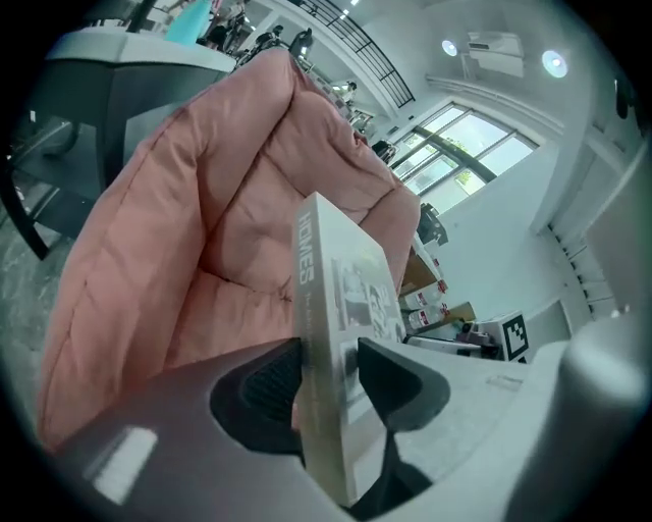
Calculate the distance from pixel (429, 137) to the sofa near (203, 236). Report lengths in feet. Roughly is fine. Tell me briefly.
approx 18 ft
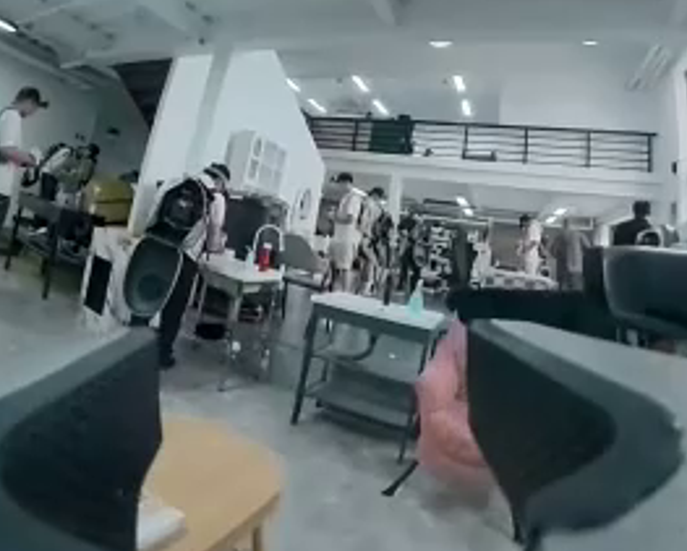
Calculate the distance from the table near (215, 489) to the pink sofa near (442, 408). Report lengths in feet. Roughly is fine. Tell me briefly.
approx 4 ft
